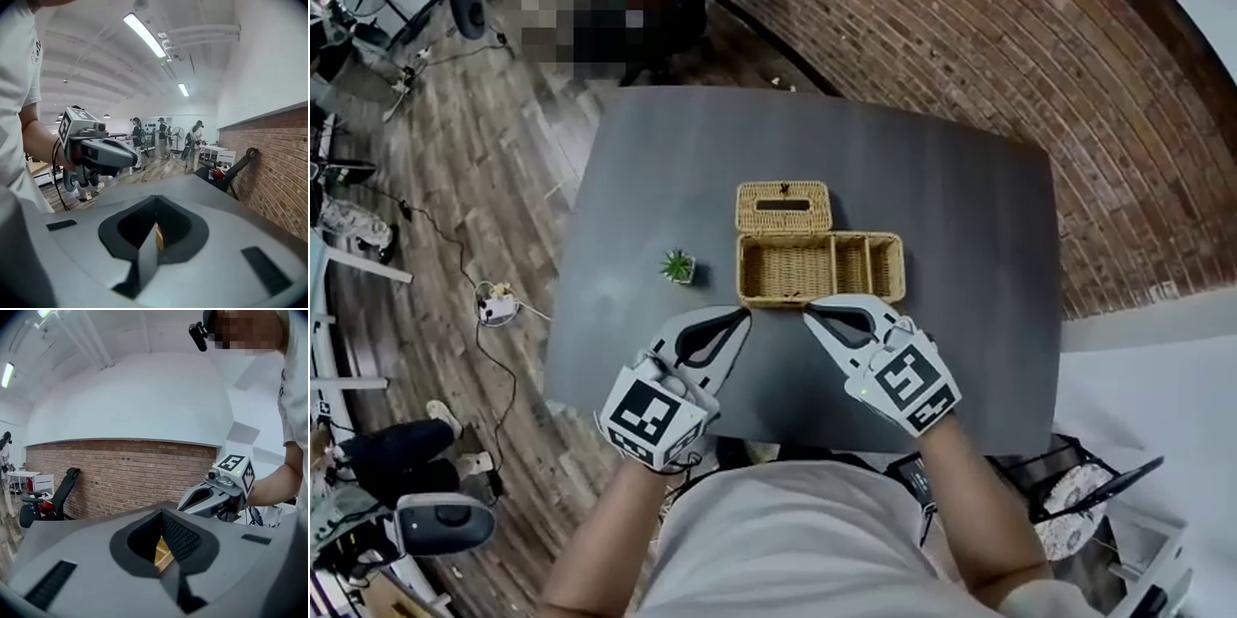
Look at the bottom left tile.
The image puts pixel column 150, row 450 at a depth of 1087 mm.
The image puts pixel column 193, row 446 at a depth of 1026 mm.
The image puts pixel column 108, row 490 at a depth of 1145 mm.
